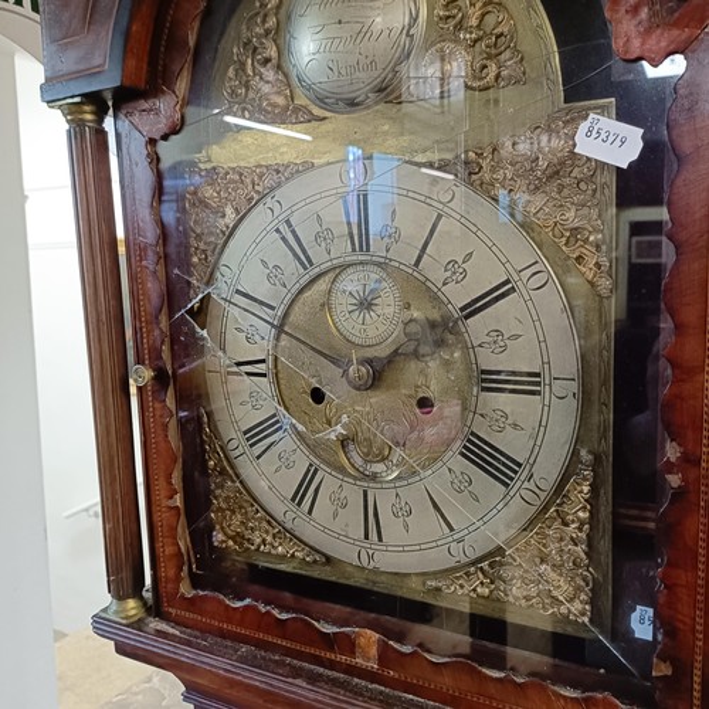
In actual size, the bigger of the turned wooden column and the white auction label at 609,141 is the turned wooden column.
A ruler laid along the ornate spandrel at 550,189 would read about 11.4 centimetres.
The camera's distance to the white auction label at 609,141 comes out to 62.0 centimetres.
To fit around the brass clock dial at 393,367, the fingers should spread 27.7 centimetres.
Edge to edge, the ornate spandrel at 550,189 spans 8.0 centimetres.
